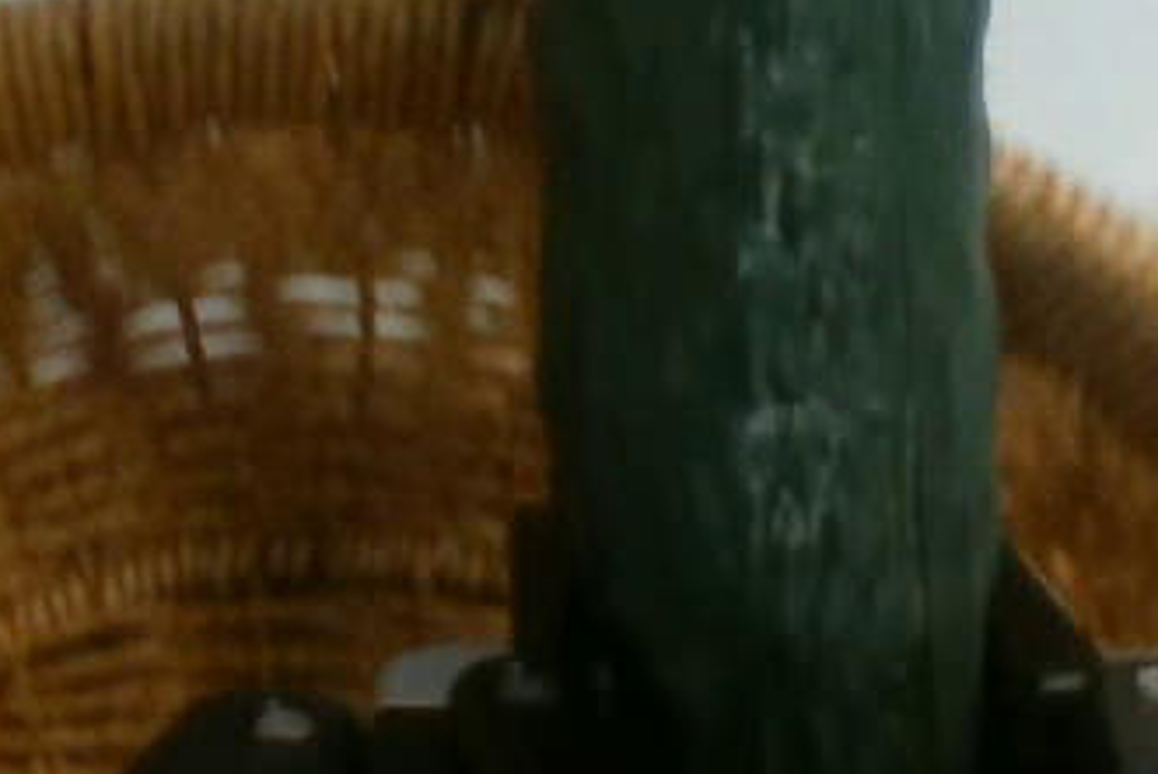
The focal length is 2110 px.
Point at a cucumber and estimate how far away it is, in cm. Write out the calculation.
Position in the image: (771, 348)
Opposite edges: (547, 173), (988, 173)
Size in pixels = 988 − 547 = 441 px
True size ≈ 3.0 cm
Depth = focal length × true size ÷ size in pixels = 2110 × 3.0 ÷ 441 = 14.4 cm
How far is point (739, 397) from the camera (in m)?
0.14
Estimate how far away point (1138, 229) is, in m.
0.20
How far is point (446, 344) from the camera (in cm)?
25.6
